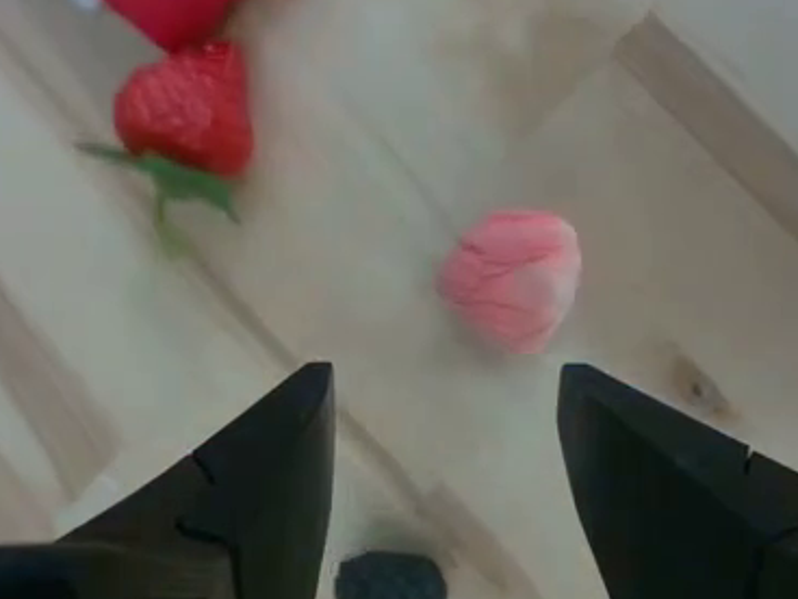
<question>what correction lines the end effector up with the strawberry? horizontal and vertical
Report lengths in cm. Say it as you would aloud.</question>
<answer>Left by six centimetres; up by four centimetres.</answer>
<question>how far do I still have to push forward to be even with the strawberry
Report lengths in cm. Say it as you would aloud.</question>
<answer>Seven centimetres.</answer>
<question>gripper has to go right for the dark berry? Answer yes or no.</question>
<answer>No.</answer>
